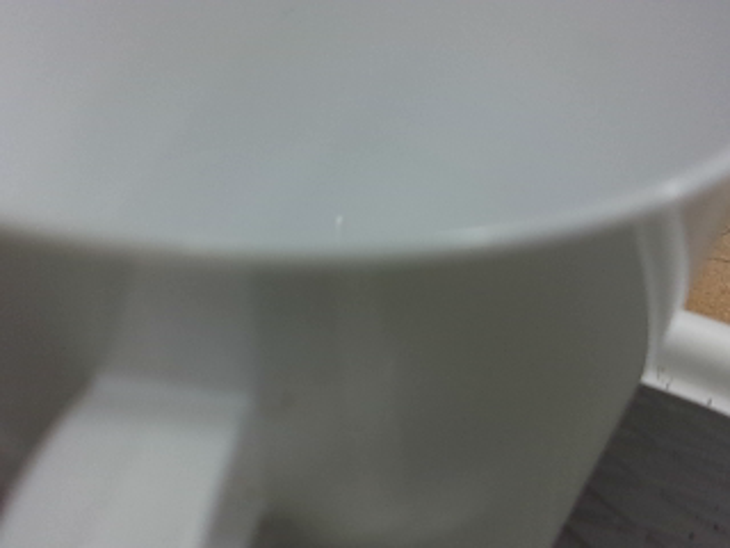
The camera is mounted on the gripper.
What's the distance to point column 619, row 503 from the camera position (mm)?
roughly 127 mm

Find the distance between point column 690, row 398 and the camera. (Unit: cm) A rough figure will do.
roughly 15 cm

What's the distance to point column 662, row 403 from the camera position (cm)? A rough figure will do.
roughly 15 cm

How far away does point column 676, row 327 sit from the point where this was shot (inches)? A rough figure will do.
roughly 6 in

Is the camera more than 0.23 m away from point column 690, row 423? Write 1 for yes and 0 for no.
0

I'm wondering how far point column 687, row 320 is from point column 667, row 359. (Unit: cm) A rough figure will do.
roughly 1 cm

